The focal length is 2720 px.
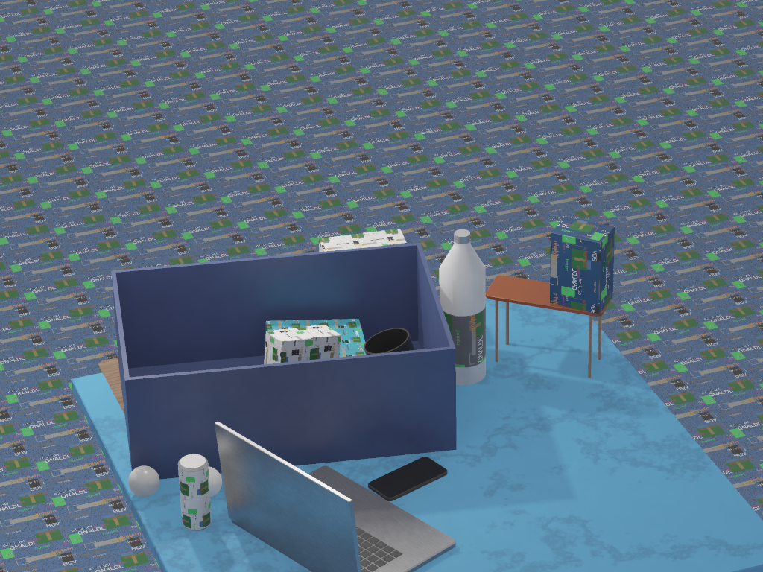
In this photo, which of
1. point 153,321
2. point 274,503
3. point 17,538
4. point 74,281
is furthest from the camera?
point 74,281

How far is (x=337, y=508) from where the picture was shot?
179.34 inches

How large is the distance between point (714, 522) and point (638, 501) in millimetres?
146

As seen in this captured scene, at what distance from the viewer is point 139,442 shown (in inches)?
194.19

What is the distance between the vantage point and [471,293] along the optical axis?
16.854 ft

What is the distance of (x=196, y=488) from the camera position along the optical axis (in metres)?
4.786

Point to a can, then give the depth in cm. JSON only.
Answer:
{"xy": [194, 492], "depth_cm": 479.0}

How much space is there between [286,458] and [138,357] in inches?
18.15

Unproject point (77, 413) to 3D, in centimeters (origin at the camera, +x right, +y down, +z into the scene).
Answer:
(-74.0, 31.1, 660.8)

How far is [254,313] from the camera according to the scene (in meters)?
5.289

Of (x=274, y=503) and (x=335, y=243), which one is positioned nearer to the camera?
(x=274, y=503)

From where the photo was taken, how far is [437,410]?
4993 millimetres

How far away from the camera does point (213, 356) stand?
532.4cm

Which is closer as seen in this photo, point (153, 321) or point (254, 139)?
point (153, 321)

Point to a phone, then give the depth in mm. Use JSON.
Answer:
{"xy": [407, 479], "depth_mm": 4948}

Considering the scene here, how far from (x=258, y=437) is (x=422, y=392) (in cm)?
30.9

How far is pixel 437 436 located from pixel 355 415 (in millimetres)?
165

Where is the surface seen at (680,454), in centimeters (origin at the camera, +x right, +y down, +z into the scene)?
(55.2, 31.1, 501.4)

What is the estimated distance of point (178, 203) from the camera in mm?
7527
